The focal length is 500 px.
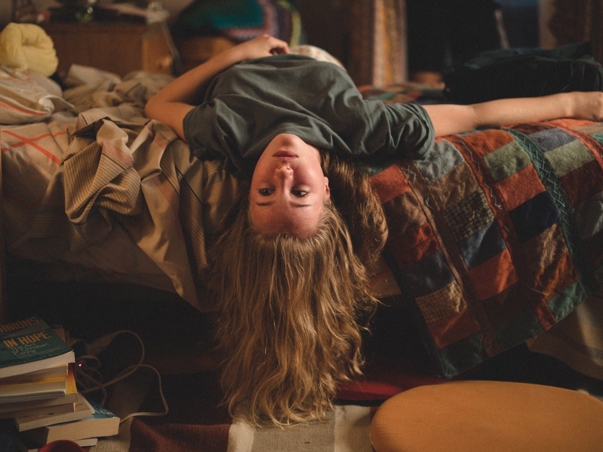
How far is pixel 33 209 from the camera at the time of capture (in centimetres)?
108

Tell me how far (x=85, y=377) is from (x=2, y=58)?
37.4 inches

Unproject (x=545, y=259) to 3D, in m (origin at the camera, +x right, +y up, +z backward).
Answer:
(0.54, -0.07, -1.10)

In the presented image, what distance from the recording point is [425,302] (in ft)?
3.66

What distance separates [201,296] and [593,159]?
3.08 feet

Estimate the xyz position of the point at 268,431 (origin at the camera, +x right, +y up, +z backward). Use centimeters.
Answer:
(-7, -43, -104)

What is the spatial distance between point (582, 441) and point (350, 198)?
24.7 inches

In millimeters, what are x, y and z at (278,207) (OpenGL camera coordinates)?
(-44, 37, -973)

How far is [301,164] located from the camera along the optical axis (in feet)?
3.25

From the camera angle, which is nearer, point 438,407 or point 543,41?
point 438,407

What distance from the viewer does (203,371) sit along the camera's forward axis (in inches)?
48.1

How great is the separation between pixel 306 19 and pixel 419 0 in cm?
101

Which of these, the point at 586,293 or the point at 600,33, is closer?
the point at 586,293

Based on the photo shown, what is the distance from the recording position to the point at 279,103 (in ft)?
3.79

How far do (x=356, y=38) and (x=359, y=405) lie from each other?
222cm

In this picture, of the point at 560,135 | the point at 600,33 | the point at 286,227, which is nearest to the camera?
the point at 286,227

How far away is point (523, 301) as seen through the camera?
43.9 inches

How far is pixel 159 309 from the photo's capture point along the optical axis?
4.48ft

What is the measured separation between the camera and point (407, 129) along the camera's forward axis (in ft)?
3.65

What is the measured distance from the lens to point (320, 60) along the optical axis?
1.46 meters

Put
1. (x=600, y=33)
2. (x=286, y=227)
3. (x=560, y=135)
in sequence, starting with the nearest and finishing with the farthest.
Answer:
(x=286, y=227)
(x=560, y=135)
(x=600, y=33)

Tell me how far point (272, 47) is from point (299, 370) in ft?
2.93

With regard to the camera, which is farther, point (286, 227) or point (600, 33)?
point (600, 33)
